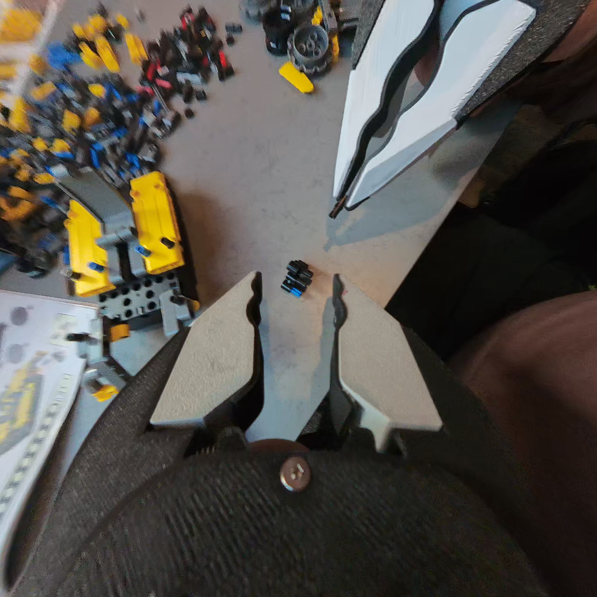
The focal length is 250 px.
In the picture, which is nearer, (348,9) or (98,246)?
(98,246)

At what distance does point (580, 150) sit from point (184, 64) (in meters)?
0.69

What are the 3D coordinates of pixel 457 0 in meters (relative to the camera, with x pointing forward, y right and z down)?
(0.122, 0.077, -0.145)

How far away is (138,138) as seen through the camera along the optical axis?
218 mm

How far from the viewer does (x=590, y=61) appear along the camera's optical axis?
155 millimetres

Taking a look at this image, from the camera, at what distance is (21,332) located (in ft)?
0.63

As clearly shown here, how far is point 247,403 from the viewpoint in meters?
0.07

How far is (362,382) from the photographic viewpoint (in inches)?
2.85

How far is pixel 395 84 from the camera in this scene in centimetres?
13.5

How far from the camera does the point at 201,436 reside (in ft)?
0.20

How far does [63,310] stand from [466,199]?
44.40 inches

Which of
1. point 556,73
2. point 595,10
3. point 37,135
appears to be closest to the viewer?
point 595,10

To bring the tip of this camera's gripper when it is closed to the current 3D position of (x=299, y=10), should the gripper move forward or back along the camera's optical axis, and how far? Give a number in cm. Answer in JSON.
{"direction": "forward", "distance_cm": 7.4}

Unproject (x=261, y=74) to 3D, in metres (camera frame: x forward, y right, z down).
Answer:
(0.234, -0.034, -0.209)

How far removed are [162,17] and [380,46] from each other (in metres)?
0.28

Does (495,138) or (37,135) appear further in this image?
(37,135)

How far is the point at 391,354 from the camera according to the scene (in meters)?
0.08

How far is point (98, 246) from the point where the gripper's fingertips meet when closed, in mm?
137

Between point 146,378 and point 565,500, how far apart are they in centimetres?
19.4

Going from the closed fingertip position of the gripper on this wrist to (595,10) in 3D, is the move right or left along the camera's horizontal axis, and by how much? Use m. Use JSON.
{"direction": "right", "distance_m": 0.144}

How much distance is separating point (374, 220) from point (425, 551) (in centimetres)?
18.7

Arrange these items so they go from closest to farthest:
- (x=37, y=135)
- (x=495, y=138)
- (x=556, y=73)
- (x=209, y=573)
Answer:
(x=209, y=573) → (x=556, y=73) → (x=495, y=138) → (x=37, y=135)

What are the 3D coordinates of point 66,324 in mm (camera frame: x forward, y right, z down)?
(190, -176, 20)

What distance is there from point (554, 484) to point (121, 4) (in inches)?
21.27

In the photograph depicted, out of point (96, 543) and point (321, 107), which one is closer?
point (96, 543)

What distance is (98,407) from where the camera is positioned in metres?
0.18

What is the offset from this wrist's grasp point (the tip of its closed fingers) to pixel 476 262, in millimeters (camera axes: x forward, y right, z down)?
(119, 193, -24)
